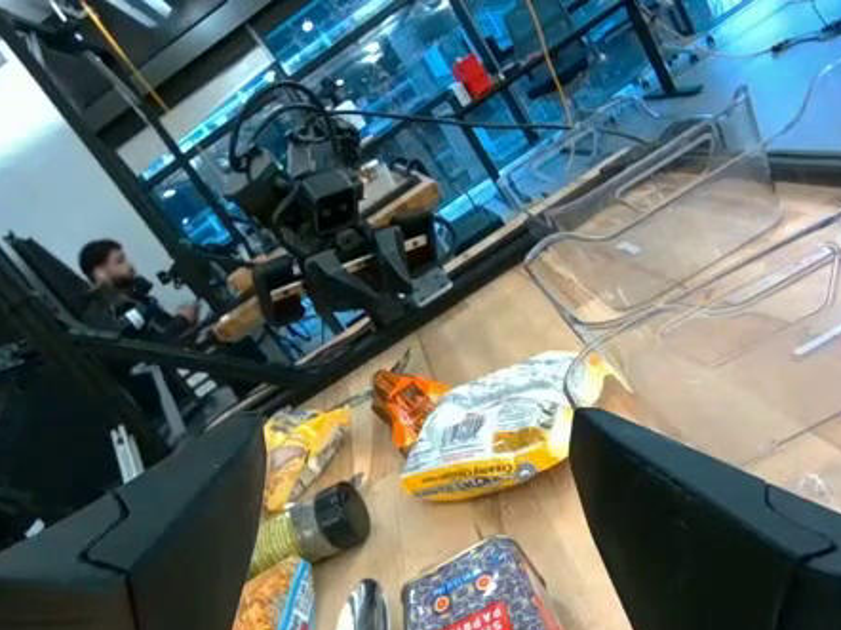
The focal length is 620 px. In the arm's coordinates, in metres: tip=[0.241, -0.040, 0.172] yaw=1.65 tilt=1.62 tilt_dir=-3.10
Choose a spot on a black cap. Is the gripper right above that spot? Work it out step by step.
Black cap: pixel (341, 512)
Spot straight below the gripper: below the image
Gap right in the image: about -0.140 m
Gap up in the image: about 0.283 m
Image right, in the arm's axes = (cos(yaw), sin(yaw)) = (cos(1.65), sin(1.65)) = (-0.079, 0.997)
Image up, in the arm's axes = (-sin(yaw), cos(yaw)) = (-0.997, -0.079)
Move = gap right * image right + gap up * image up = -0.140 * (-0.079, 0.997) + 0.283 * (-0.997, -0.079) = (-0.271, -0.162) m
New position = tip + move = (0.241, -0.040) + (-0.271, -0.162) = (-0.030, -0.202) m
Length of the move = sqrt((-0.271)^2 + (-0.162)^2) = 0.316 m
Lined up (within 0.02 m)? 0.316 >= 0.02, so no
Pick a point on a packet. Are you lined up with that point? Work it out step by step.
Packet: pixel (493, 440)
Spot straight below the gripper: below the image
Gap right in the image: about -0.019 m
Gap up in the image: about 0.252 m
Image right, in the arm's axes = (cos(yaw), sin(yaw)) = (cos(1.65), sin(1.65)) = (-0.079, 0.997)
Image up, in the arm's axes = (-sin(yaw), cos(yaw)) = (-0.997, -0.079)
Move = gap right * image right + gap up * image up = -0.019 * (-0.079, 0.997) + 0.252 * (-0.997, -0.079) = (-0.250, -0.039) m
New position = tip + move = (0.241, -0.040) + (-0.250, -0.039) = (-0.009, -0.079) m
Length of the move = sqrt((-0.250)^2 + (-0.039)^2) = 0.253 m
Lined up (within 0.02 m)? 0.253 >= 0.02, so no
